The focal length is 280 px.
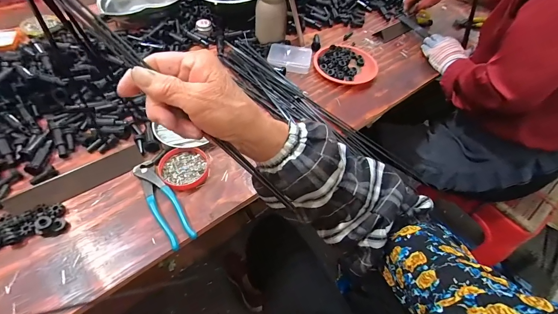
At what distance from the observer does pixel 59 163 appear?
490 millimetres

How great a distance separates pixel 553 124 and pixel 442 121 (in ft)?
0.91

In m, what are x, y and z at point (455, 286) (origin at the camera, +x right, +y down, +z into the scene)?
(0.140, 0.103, 0.218)

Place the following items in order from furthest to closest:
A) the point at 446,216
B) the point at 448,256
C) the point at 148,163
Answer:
the point at 446,216, the point at 148,163, the point at 448,256

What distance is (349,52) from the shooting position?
2.409 ft

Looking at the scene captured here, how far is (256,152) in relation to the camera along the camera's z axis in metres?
0.28

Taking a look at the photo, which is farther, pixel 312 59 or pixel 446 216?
pixel 446 216

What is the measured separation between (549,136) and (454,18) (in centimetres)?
49.3

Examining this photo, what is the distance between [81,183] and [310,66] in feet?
1.77

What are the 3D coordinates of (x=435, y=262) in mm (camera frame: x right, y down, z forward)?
(137, 92, 239)

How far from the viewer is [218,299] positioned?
1.10 metres

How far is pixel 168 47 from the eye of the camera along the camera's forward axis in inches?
27.12

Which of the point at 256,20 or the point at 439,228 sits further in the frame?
the point at 256,20

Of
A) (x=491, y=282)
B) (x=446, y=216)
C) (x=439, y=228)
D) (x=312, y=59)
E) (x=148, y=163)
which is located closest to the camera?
(x=491, y=282)

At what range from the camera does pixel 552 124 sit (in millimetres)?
593

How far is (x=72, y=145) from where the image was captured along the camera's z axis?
20.09 inches

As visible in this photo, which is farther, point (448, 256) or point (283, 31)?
point (283, 31)

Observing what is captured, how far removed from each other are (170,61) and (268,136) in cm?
10.8

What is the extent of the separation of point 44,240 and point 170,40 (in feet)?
1.66

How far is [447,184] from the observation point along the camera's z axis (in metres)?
0.77

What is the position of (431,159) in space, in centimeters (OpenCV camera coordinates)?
(43.3, 0.7, 77.8)

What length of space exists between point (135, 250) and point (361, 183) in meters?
0.34

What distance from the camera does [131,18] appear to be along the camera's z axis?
2.499 feet
